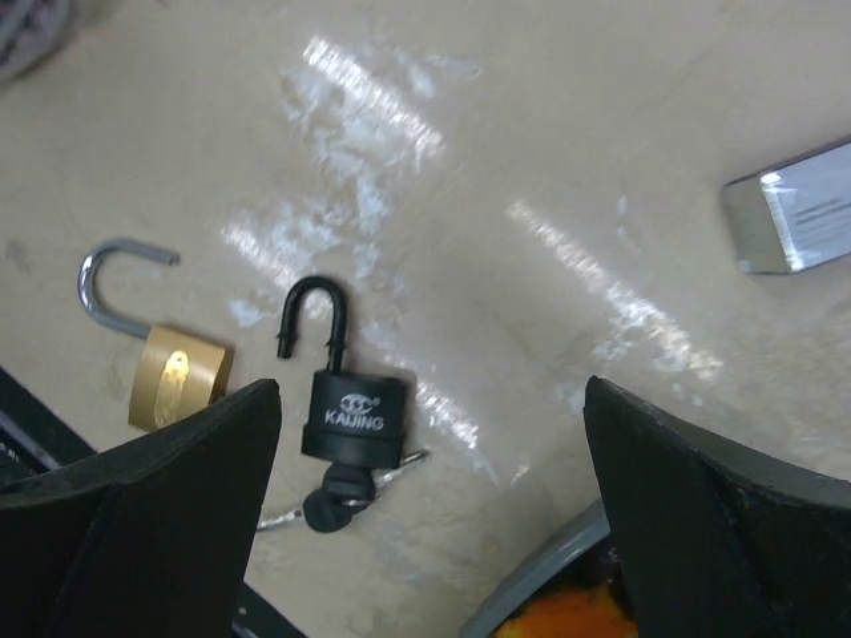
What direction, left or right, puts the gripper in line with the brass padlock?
Left.
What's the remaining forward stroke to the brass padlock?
~9.4 centimeters.
